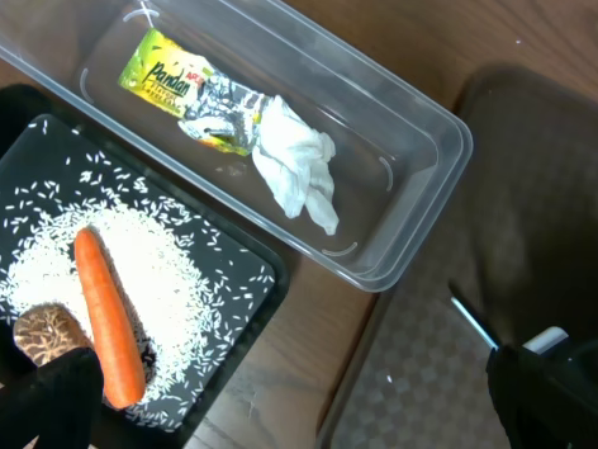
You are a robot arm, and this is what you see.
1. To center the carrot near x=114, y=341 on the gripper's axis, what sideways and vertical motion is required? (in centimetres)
The alignment correction needed for the carrot near x=114, y=341 in the gripper frame is 14 centimetres to the left and 15 centimetres down.
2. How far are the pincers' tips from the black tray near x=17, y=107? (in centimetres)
From the fingertips, the distance to the black tray near x=17, y=107 comes to 37 centimetres.
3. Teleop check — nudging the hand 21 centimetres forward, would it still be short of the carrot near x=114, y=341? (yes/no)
no
